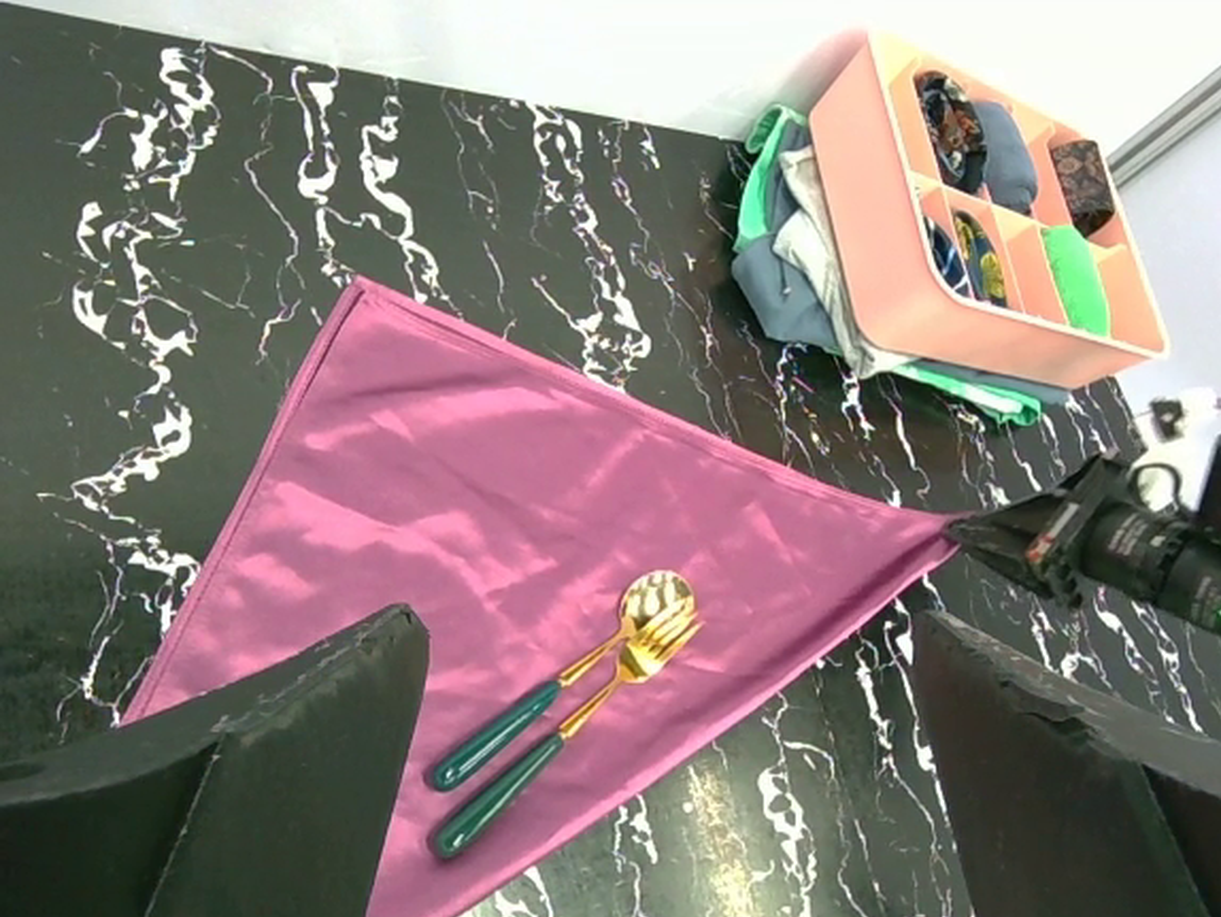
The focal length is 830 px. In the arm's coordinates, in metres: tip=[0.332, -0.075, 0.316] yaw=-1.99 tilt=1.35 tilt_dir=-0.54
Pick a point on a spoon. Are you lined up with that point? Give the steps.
Spoon: pixel (660, 594)
Going straight down, the gripper lands at: (380, 807)
Error right in the image ≈ 0.142 m
Error up in the image ≈ 0.131 m
Image right, in the arm's axes = (cos(yaw), sin(yaw)) = (cos(-1.99), sin(-1.99)) = (-0.407, -0.913)
Image up, in the arm's axes = (-sin(yaw), cos(yaw)) = (0.913, -0.407)
Move = error right × image right + error up × image up = 0.142 × (-0.407, -0.913) + 0.131 × (0.913, -0.407) = (0.062, -0.183) m
New position = tip + move = (0.332, -0.075) + (0.062, -0.183) = (0.394, -0.258) m
Distance to move = √(0.062² + (-0.183)²) = 0.193 m
Lined up (within 0.02 m)? 0.193 ≥ 0.02, so no
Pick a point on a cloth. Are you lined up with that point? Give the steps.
Cloth: pixel (447, 473)
Going straight down, the gripper lands at: (380, 807)
Error right in the image ≈ 0.008 m
Error up in the image ≈ 0.181 m
Image right, in the arm's axes = (cos(yaw), sin(yaw)) = (cos(-1.99), sin(-1.99)) = (-0.407, -0.913)
Image up, in the arm's axes = (-sin(yaw), cos(yaw)) = (0.913, -0.407)
Move = error right × image right + error up × image up = 0.008 × (-0.407, -0.913) + 0.181 × (0.913, -0.407) = (0.162, -0.081) m
New position = tip + move = (0.332, -0.075) + (0.162, -0.081) = (0.494, -0.156) m
Distance to move = √(0.162² + (-0.081)²) = 0.181 m
Lined up (within 0.02 m)? 0.181 ≥ 0.02, so no
